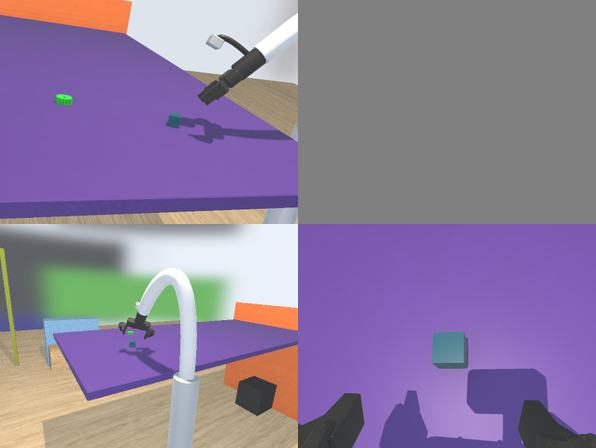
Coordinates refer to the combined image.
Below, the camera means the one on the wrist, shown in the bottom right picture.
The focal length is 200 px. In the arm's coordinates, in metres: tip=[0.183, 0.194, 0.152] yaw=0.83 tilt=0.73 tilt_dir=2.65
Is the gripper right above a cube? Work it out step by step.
Cube: at (449, 350)
Where the gripper would land if it went straight down: (458, 410)
Offset right in the image ≈ -0.005 m
Offset up in the image ≈ 0.052 m
Image right, in the arm's axes = (cos(yaw), sin(yaw)) = (cos(0.83), sin(0.83)) = (0.675, 0.738)
Image up, in the arm's axes = (-sin(yaw), cos(yaw)) = (-0.738, 0.675)
Move = offset right × image right + offset up × image up = -0.005 × (0.675, 0.738) + 0.052 × (-0.738, 0.675) = (-0.042, 0.031) m
New position = tip + move = (0.183, 0.194) + (-0.042, 0.031) = (0.141, 0.225) m
Length of the move = √((-0.042)² + 0.031²) = 0.052 m
Lined up (within 0.02 m)? 0.052 ≥ 0.02, so no
